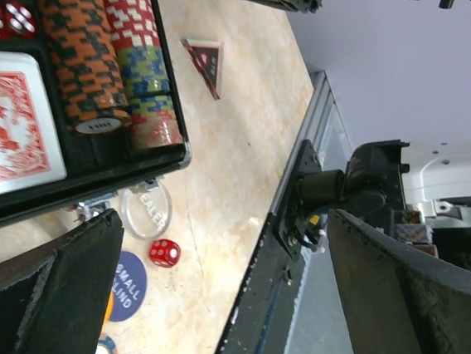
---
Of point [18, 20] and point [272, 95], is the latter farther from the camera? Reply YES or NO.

YES

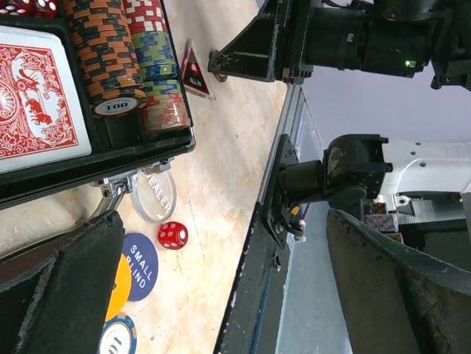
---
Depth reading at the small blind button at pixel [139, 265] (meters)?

0.259

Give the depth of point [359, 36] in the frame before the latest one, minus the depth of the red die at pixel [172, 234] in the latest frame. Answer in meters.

0.378

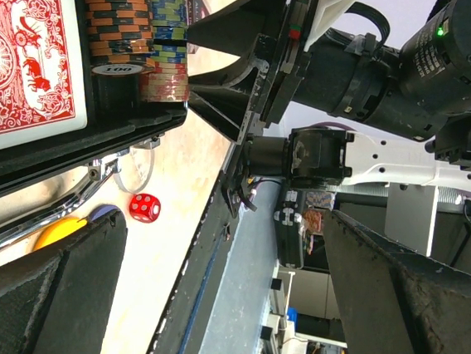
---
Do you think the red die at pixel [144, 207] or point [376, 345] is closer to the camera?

point [376, 345]

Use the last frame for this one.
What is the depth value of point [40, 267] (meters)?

0.085

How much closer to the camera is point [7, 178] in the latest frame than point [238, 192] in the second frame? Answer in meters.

0.310

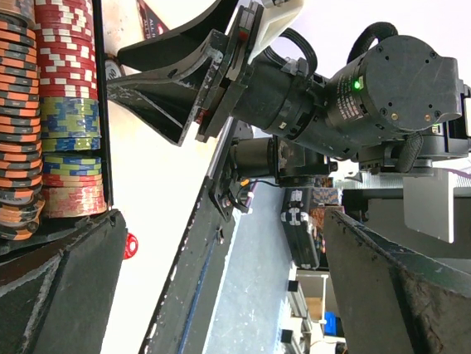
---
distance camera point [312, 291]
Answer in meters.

3.676

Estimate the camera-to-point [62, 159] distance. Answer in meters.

0.200

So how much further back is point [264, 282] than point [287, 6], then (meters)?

0.503

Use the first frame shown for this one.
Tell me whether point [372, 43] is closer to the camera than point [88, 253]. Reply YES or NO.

NO

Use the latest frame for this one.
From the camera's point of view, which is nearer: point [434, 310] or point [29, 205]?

point [434, 310]

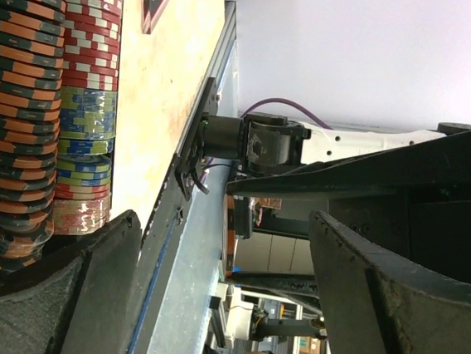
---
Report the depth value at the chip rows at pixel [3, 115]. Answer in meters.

0.116

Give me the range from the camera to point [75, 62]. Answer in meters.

0.152

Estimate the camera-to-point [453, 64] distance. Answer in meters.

0.685

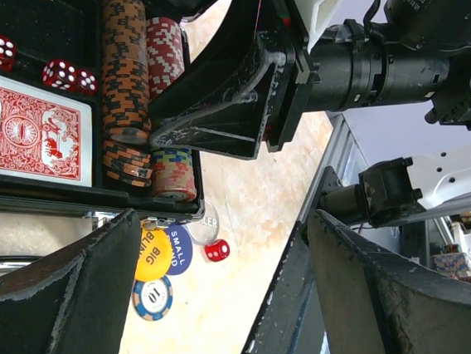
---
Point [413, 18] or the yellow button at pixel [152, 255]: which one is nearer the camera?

point [413, 18]

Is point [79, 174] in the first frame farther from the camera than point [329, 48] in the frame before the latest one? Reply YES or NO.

NO

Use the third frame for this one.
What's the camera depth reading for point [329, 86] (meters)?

0.243

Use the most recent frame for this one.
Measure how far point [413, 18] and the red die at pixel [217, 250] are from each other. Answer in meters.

0.248

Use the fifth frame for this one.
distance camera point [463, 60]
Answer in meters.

0.675

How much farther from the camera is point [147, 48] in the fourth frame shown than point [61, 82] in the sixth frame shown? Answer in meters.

0.041

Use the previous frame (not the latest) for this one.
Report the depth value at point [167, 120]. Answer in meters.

0.398

